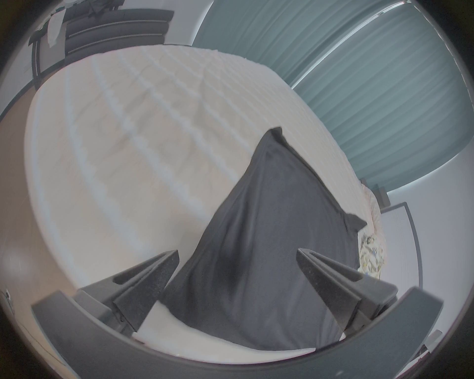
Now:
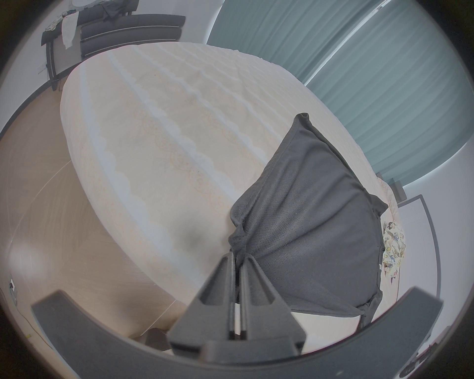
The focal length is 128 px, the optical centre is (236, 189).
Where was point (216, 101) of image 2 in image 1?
[154, 136]
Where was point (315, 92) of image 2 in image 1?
[303, 95]
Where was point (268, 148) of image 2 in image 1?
[209, 196]
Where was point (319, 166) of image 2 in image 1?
[280, 204]
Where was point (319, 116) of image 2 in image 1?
[299, 126]
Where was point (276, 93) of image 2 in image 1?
[247, 105]
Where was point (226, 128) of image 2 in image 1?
[157, 178]
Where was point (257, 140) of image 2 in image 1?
[196, 188]
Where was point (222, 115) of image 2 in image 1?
[156, 158]
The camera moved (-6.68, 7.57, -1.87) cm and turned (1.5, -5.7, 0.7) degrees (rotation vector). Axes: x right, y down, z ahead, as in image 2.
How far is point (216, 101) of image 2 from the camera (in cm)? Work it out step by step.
Match in image 1: (154, 136)
Lens distortion: too large to triangulate
Estimated depth ~ 18.4 cm
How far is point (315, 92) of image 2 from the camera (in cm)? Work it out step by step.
Match in image 1: (303, 95)
Lens distortion: too large to triangulate
Estimated depth ~ 105.9 cm
